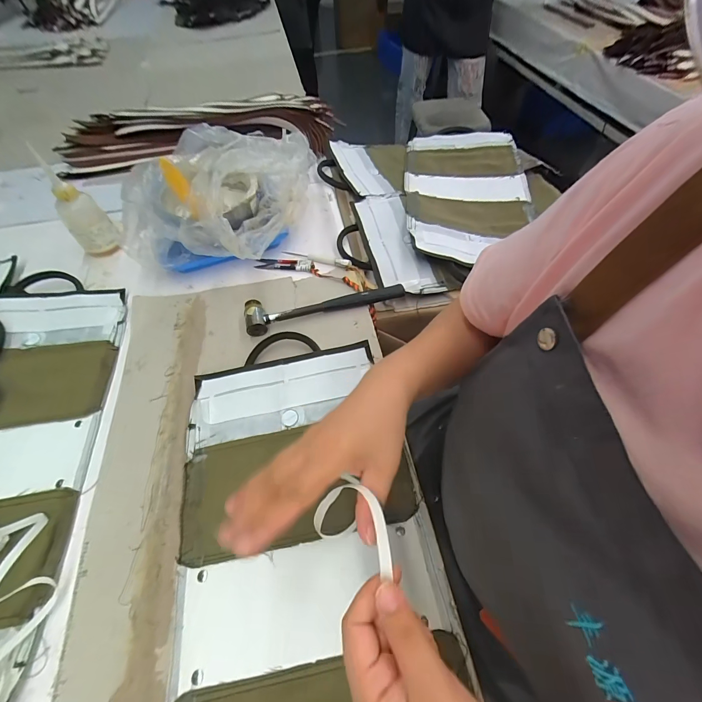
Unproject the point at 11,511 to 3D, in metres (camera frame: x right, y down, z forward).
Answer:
(-0.377, 0.178, 0.371)

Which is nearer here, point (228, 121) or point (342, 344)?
point (342, 344)

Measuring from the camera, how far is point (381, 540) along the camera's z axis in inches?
8.68

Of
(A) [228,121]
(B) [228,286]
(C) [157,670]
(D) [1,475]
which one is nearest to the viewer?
(C) [157,670]

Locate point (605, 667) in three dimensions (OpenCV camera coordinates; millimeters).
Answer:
(127, 158, 167)

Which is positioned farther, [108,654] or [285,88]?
[285,88]

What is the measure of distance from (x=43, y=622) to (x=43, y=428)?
221 mm

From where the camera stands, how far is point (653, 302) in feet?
0.572

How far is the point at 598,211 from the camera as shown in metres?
0.199

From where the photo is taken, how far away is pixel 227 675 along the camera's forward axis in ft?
0.949

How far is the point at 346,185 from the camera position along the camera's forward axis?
69.1 centimetres

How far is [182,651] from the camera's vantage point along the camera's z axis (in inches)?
11.87

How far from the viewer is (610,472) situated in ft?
0.549

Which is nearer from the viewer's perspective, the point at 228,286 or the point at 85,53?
the point at 228,286

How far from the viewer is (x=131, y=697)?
0.288m

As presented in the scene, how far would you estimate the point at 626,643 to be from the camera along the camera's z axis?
16.2 centimetres

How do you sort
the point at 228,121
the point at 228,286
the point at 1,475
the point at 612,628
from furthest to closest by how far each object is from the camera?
the point at 228,121
the point at 228,286
the point at 1,475
the point at 612,628

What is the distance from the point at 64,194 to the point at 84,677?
0.627 m

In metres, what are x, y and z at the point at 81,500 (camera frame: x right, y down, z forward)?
(-0.307, 0.170, 0.380)

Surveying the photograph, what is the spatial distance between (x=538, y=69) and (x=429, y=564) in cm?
172.3

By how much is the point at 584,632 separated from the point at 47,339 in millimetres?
685

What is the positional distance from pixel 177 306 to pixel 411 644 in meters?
0.522

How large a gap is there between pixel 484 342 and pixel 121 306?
1.798ft
